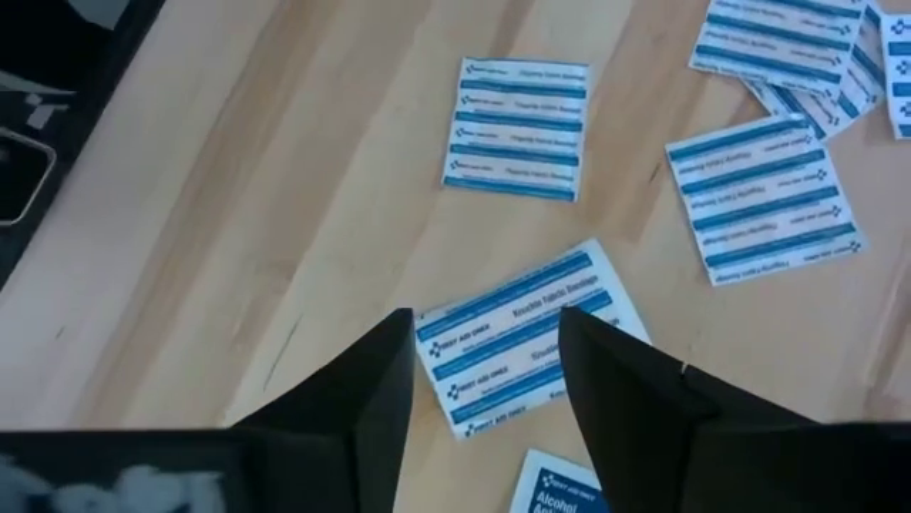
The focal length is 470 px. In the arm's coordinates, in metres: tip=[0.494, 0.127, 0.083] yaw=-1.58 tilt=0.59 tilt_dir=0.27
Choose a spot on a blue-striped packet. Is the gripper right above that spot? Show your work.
Blue-striped packet: at (488, 354)
Spot straight below the gripper: (514, 339)
Offset right in the image ~ -0.011 m
Offset up in the image ~ -0.006 m
Image right, in the arm's axes = (cos(yaw), sin(yaw)) = (cos(-1.58), sin(-1.58)) = (-0.009, -1.000)
Image up, in the arm's axes = (-sin(yaw), cos(yaw)) = (1.000, -0.009)
Move = offset right * image right + offset up * image up = -0.011 * (-0.009, -1.000) + (-0.006) * (1.000, -0.009) = (-0.006, 0.011) m
Goal = tip + move = (0.494, 0.127) + (-0.006, 0.011) = (0.488, 0.138) m
Length of the move = sqrt((-0.006)**2 + 0.011**2) = 0.013 m
Lined up (within 0.02 m)? 0.013 < 0.02, so yes
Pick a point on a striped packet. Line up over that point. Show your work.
Striped packet: at (773, 225)
Spot straight below the gripper: (514, 339)
Offset right in the image ~ 0.108 m
Offset up in the image ~ 0.046 m
Image right, in the arm's axes = (cos(yaw), sin(yaw)) = (cos(-1.58), sin(-1.58)) = (-0.009, -1.000)
Image up, in the arm's axes = (-sin(yaw), cos(yaw)) = (1.000, -0.009)
Move = offset right * image right + offset up * image up = 0.108 * (-0.009, -1.000) + 0.046 * (1.000, -0.009) = (0.045, -0.108) m
Goal = tip + move = (0.494, 0.127) + (0.045, -0.108) = (0.539, 0.019) m
Length of the move = sqrt(0.045**2 + (-0.108)**2) = 0.117 m
Lined up before moving (within 0.02 m)? 0.117 >= 0.02, so no
